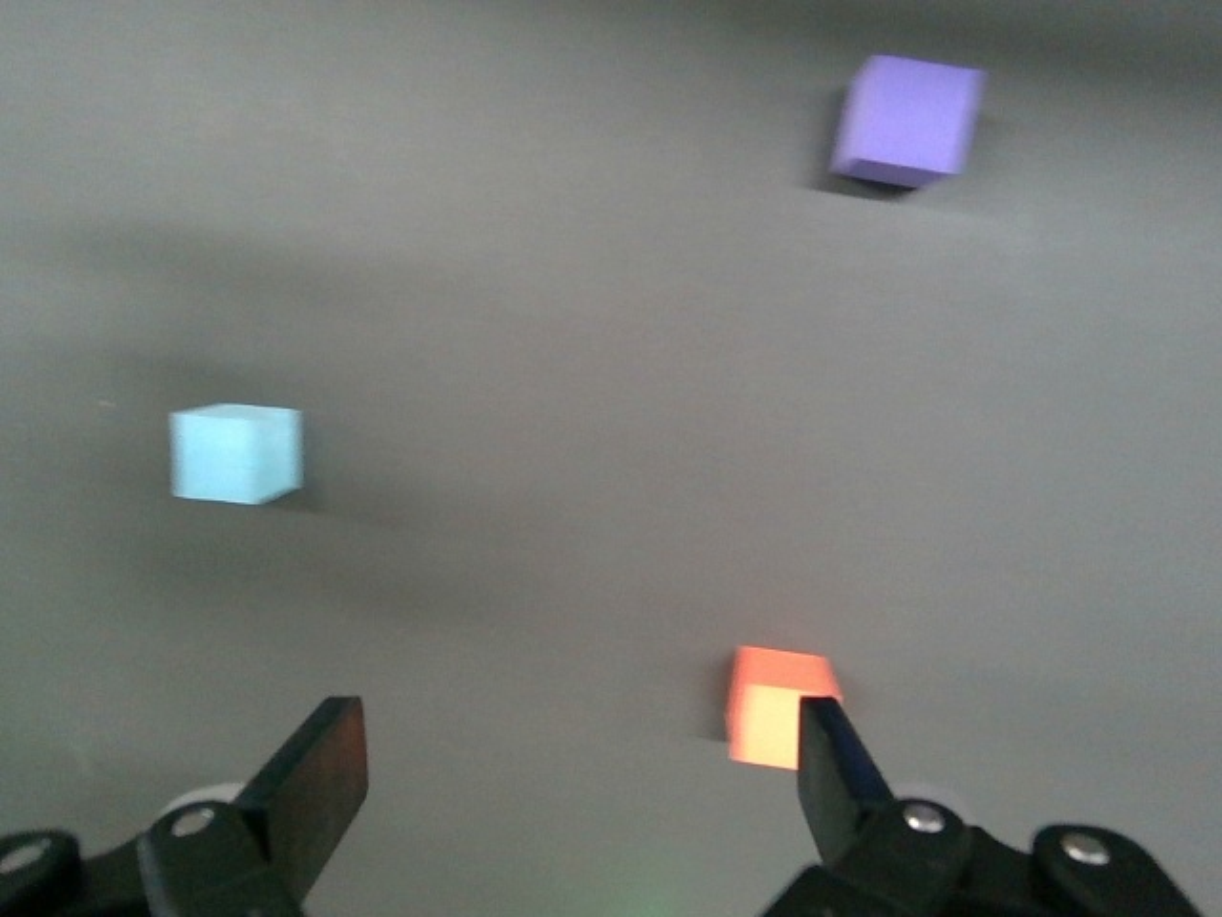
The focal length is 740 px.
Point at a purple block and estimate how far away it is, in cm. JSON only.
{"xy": [909, 109], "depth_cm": 44.7}
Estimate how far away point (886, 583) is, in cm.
56.2
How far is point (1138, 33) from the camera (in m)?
0.476
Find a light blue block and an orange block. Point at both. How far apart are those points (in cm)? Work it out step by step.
Light blue block: at (235, 453), depth ~ 52.4 cm
Orange block: at (774, 679), depth ~ 53.6 cm
Offset in the image plane ~ 41.9 cm
Depth offset = 53.6 - 52.4 = 1.2 cm
Straight-line distance = sqrt(offset in the image plane**2 + depth offset**2) = sqrt(41.9**2 + 1.2**2) = 41.9 cm
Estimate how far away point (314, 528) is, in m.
0.593
